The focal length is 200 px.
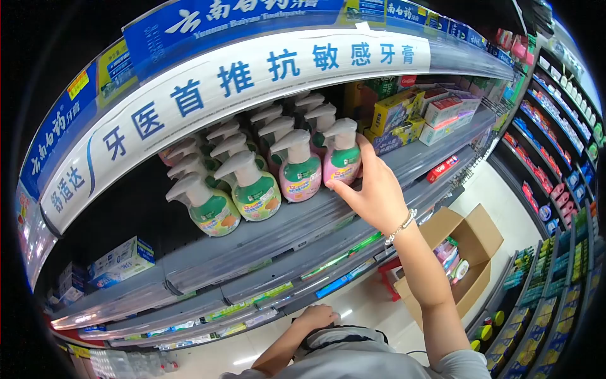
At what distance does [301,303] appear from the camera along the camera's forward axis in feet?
3.860

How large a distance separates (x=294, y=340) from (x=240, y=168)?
1.390 feet

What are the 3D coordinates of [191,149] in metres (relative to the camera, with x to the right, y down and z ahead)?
(-0.165, -0.056, 0.221)

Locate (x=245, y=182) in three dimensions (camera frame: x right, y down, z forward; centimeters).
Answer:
(-7.7, -1.0, 20.9)

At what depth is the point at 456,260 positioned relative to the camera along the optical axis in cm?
89.0

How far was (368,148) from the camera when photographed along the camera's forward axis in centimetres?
25.5

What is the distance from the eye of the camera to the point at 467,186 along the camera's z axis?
5.659 ft

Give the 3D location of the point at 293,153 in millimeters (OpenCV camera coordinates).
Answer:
(-25, -44, 224)

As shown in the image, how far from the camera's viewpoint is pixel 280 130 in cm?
24.1

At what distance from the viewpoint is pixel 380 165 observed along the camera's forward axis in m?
0.265

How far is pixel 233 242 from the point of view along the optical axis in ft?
0.857

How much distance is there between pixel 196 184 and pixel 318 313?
448 millimetres

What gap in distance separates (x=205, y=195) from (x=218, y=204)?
0.022 m

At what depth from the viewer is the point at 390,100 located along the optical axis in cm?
27.4

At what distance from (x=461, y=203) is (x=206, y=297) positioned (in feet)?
7.338

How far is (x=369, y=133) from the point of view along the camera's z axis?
0.311m

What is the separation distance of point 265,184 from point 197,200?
0.086 metres
